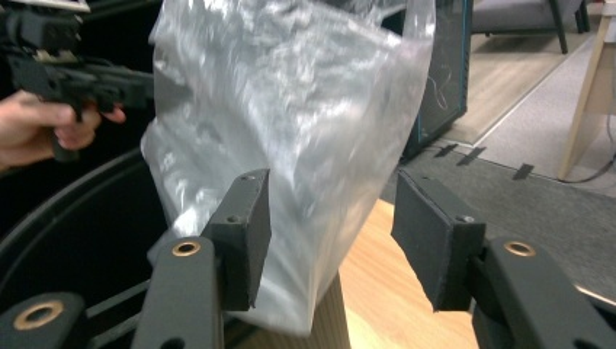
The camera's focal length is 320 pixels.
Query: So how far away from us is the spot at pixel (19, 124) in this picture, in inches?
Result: 12.3 in
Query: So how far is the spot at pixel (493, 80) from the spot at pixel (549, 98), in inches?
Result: 18.5 in
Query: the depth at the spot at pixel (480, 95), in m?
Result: 2.234 m
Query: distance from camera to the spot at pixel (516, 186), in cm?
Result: 143.3 cm
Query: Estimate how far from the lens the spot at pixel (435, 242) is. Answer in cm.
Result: 7.7 cm
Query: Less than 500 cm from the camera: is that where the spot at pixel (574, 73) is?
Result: Yep
